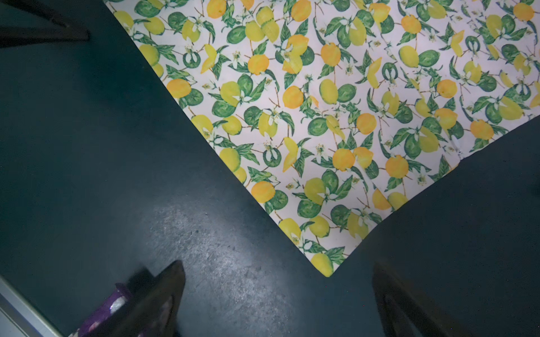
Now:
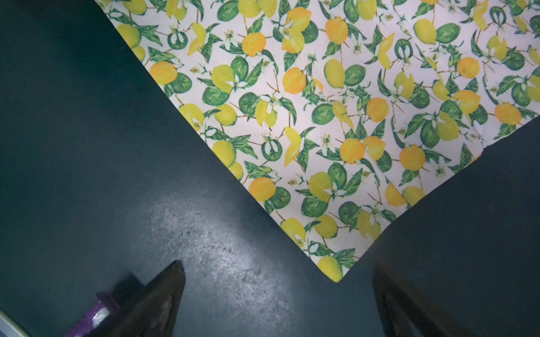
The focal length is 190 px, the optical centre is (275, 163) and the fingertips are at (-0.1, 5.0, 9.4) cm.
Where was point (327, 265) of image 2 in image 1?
[319, 261]
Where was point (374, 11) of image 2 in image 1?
[364, 38]
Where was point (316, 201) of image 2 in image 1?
[311, 203]
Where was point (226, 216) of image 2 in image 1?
[231, 217]
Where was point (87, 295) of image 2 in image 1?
[104, 286]
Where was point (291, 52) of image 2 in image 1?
[290, 73]
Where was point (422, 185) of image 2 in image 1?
[405, 191]
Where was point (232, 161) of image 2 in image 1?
[237, 167]
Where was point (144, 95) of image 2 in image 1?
[161, 109]
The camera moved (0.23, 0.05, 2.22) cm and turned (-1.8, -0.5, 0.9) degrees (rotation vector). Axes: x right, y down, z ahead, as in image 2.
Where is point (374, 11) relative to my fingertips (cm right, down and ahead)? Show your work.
In image 1: (364, 38)
Lens distortion: small
With the camera's turn undone = (364, 38) rotated by (1.8, 0.5, -0.9) degrees = (366, 27)
Disparity in y = 27 - 11 = 16 px
Pixels from centre = 27 - 163 = -136 px
Depth = (focal length · move down - pixels from centre · move ahead) / disparity = (190 · 0.05 - (-136) · 2.22) / 16 = (9.5 - (-301.92)) / 16 = 311.42 / 16 = 19.5 cm
Right of the camera ≈ 10.1 cm
Down from the camera ≈ -14.7 cm
Offset = (right, down, depth) - fingertips = (10.1, -14.7, 19.5) - (-0.1, 5.0, 9.4) = (10.2, -19.7, 10.1) cm
Would the fingertips close on that exact spot? no
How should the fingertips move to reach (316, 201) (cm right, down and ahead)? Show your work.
In image 1: (311, 203)
Lens distortion: small
With the camera's turn undone = (311, 203) rotated by (1.8, 0.5, -0.9) degrees = (313, 196)
Disparity in y = 196 - 201 = -5 px, too small to triangulate
Depth ≈ 17.8 cm
Right of the camera ≈ 3.9 cm
Down from the camera ≈ 3.3 cm
Offset = (right, down, depth) - fingertips = (3.9, 3.3, 17.8) - (-0.1, 5.0, 9.4) = (4.0, -1.7, 8.4) cm
Would the fingertips close on that exact spot? no
